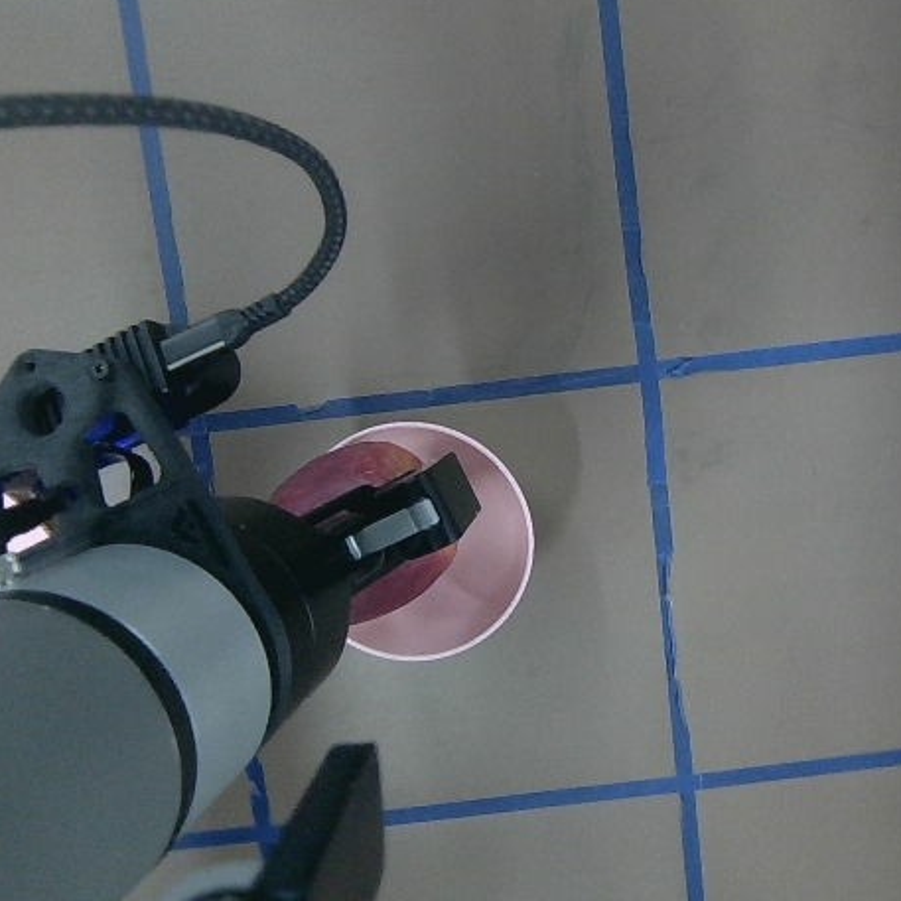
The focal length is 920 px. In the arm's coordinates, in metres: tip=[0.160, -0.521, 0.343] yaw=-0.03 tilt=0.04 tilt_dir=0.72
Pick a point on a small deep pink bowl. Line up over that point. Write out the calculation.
Small deep pink bowl: at (474, 596)
Going straight down, the gripper lands at: (593, 489)
Offset right in the image ~ -0.065 m
Offset up in the image ~ -0.053 m
Image right, in the arm's axes = (cos(yaw), sin(yaw)) = (cos(-0.03), sin(-0.03)) = (1.000, -0.030)
Image up, in the arm's axes = (-sin(yaw), cos(yaw)) = (0.030, 1.000)
Move = offset right * image right + offset up * image up = -0.065 * (1.000, -0.030) + (-0.053) * (0.030, 1.000) = (-0.067, -0.051) m
New position = tip + move = (0.160, -0.521) + (-0.067, -0.051) = (0.093, -0.572) m
Distance to move = sqrt((-0.067)**2 + (-0.051)**2) = 0.084 m
Already lined up (within 0.02 m)? 0.084 >= 0.02, so no
